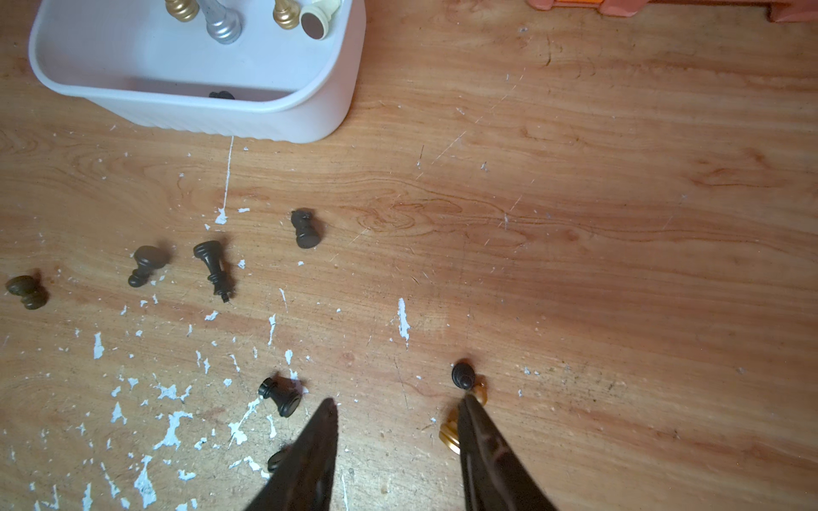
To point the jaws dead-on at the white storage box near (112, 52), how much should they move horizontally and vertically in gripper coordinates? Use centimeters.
left: 26.7cm and up: 12.2cm
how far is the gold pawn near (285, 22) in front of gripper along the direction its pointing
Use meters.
about 0.257m
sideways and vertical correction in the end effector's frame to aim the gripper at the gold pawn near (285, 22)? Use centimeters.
left: 10.7cm and up: 14.4cm
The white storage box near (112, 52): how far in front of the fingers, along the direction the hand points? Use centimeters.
about 24.5cm
